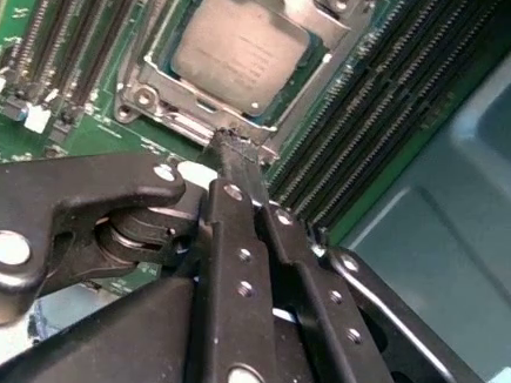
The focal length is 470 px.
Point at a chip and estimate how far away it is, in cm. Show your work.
Position in the image: (239, 51)
Opposite edges: (189, 21), (289, 78)
Size in the image = √((289 - 189)² + (78 - 21)²) = 115 px
Real size ≈ 4.4 cm
Depth = focal length × real size / size in the image = 470 × 4.4 / 115 = 18.0 cm
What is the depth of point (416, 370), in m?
0.099
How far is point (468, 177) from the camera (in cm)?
17.1
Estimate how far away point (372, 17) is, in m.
0.176
